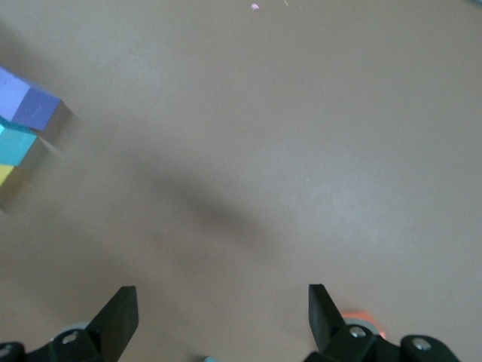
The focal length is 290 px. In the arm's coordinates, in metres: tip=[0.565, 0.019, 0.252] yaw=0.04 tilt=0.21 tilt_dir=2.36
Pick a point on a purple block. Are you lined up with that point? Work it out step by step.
Purple block: pixel (28, 105)
Spot straight below the gripper: (260, 230)
Error right in the picture ≈ -0.333 m
Error up in the picture ≈ 0.186 m
Picture right, in the arm's axes = (cos(yaw), sin(yaw)) = (cos(0.04), sin(0.04)) = (0.999, 0.040)
Picture up, in the arm's axes = (-sin(yaw), cos(yaw)) = (-0.040, 0.999)
Move = error right × picture right + error up × picture up = -0.333 × (0.999, 0.040) + 0.186 × (-0.040, 0.999) = (-0.340, 0.172) m
New position = tip + move = (0.565, 0.019) + (-0.340, 0.172) = (0.225, 0.191) m
Length of the move = √((-0.340)² + 0.172²) = 0.381 m
Lined up (within 0.02 m)? 0.381 ≥ 0.02, so no
